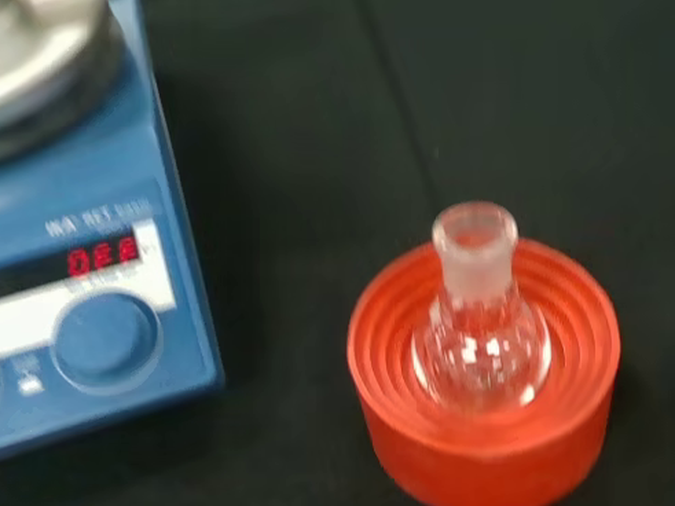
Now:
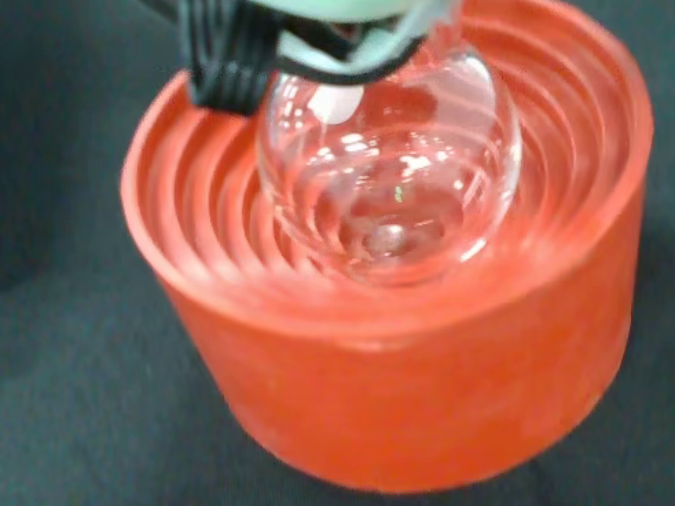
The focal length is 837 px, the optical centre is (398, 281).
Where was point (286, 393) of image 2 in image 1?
[436, 473]
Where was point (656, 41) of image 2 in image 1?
[624, 237]
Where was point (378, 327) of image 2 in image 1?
[491, 451]
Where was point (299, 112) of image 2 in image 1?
[442, 327]
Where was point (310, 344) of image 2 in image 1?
[457, 456]
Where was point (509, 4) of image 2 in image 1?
[546, 257]
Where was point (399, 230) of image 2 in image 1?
[489, 387]
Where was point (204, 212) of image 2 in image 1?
[387, 372]
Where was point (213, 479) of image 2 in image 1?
out of view
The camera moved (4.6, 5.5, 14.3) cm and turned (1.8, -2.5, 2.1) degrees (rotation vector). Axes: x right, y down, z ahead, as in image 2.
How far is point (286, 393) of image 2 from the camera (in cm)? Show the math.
Same point in image 1: (436, 473)
Lens distortion: small
With the camera's turn undone = (436, 473) rotated by (-1.8, 2.5, -2.1) degrees = (481, 499)
Disparity in x = 481 - 286 = 195 px
Pixels from centre = 481 - 398 = 83 px
Depth = (focal length × move right - pixels from centre × move ahead) / disparity = (837 × 4.6 - 83 × 14.3) / 195 = (3850.2 - 1186.9) / 195 = 2663.3 / 195 = 13.7 cm
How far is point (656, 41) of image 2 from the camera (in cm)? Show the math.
Same point in image 1: (624, 237)
Lens distortion: small
With the camera's turn undone = (624, 237) rotated by (-1.8, 2.5, -2.1) degrees = (662, 254)
Disparity in y = 254 - 41 = 213 px
Pixels from centre = 254 - 281 = -27 px
Depth = (focal length × move down - pixels from centre × move ahead) / disparity = (837 × 5.5 - (-27) × 14.3) / 213 = (4603.5 - (-386.1)) / 213 = 4989.6 / 213 = 23.4 cm
